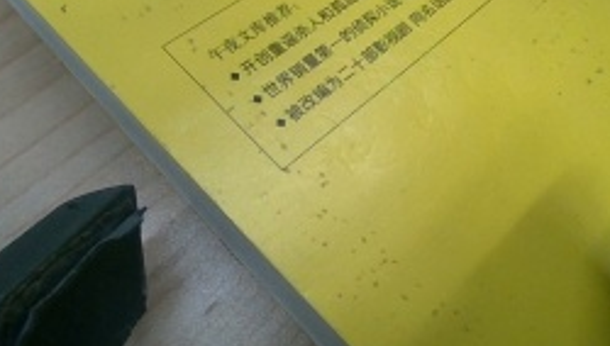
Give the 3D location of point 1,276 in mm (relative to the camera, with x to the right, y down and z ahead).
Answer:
(-35, 12, 62)

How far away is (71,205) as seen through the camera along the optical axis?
0.080m

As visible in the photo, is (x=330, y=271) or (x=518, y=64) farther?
(x=518, y=64)

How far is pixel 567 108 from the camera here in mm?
109

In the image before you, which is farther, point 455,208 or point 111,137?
point 111,137

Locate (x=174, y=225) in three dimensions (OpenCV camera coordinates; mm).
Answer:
(-27, 11, 111)

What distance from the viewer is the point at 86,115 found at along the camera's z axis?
0.118 m

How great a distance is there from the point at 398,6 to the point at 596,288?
2.69 inches

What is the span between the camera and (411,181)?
88mm

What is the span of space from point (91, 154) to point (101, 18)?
1.16 inches

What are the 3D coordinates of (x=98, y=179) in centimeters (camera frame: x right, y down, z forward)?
(-4.4, 0.1, 11.4)

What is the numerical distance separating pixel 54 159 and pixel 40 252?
0.172ft

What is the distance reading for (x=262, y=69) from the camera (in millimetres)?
104

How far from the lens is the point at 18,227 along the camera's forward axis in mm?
109

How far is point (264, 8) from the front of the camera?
10.9 centimetres

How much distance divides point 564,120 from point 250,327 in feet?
0.253

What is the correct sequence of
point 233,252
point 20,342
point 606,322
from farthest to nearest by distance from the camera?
point 233,252, point 606,322, point 20,342

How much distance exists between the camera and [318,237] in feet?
0.298

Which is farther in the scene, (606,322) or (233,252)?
(233,252)

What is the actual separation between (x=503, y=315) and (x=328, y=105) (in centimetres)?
4.7

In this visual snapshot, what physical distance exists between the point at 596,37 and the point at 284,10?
2.79 inches

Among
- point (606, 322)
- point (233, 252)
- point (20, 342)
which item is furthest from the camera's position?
point (233, 252)

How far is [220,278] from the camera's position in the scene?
108 millimetres
